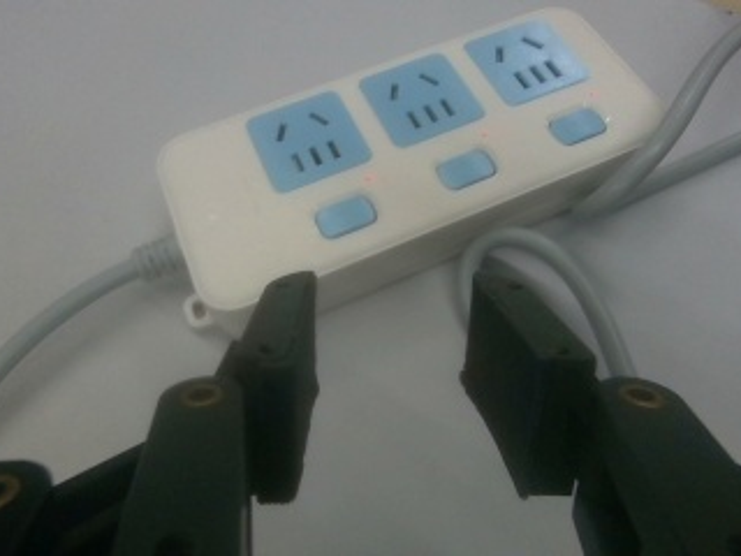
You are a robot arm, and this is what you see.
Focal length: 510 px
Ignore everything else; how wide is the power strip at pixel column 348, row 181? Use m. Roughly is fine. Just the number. 0.07
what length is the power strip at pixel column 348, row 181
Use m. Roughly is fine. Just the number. 0.16
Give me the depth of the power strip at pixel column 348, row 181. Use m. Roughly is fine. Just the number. 0.16
